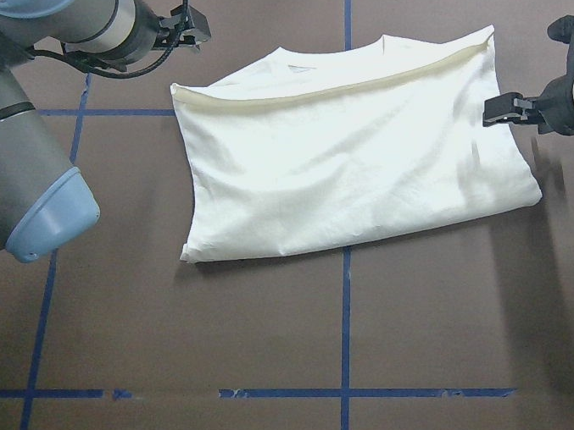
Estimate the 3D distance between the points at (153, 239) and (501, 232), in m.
0.486
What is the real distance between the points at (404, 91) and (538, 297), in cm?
35.5
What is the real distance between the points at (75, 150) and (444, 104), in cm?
54.7
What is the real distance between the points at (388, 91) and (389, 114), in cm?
3.7
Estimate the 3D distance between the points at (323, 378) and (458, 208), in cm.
29.0
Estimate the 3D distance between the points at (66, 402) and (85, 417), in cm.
3.4
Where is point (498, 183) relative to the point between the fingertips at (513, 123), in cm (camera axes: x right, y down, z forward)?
-2.5, 8.6, -1.8
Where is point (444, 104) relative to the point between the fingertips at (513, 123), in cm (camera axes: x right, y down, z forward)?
-9.4, -3.1, 3.0
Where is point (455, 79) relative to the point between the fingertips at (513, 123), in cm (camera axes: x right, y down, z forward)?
-7.6, -7.0, 4.3
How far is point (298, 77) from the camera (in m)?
0.897
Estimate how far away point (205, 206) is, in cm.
82.3
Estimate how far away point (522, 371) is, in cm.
76.7
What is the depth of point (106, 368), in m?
0.762
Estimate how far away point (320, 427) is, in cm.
74.0
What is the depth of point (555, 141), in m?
0.890
